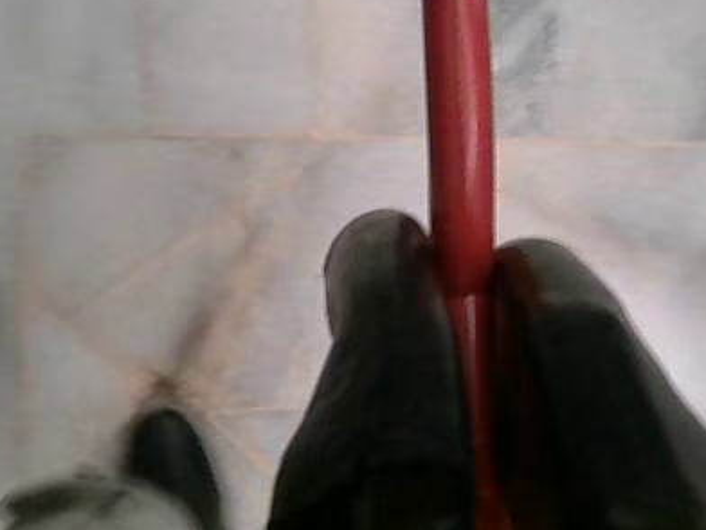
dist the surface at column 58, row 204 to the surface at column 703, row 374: 23.4 in
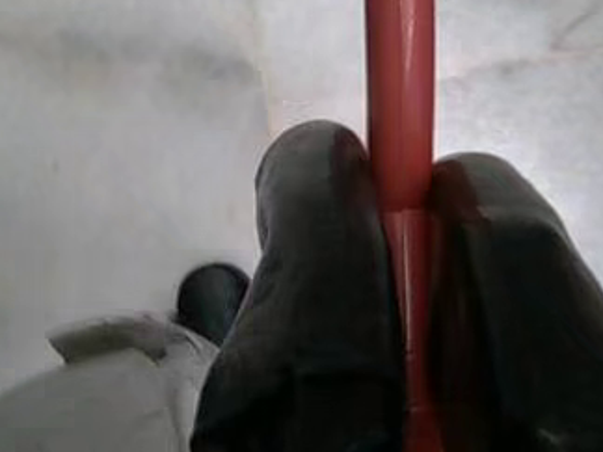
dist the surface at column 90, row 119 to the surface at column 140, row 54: 2.7 in
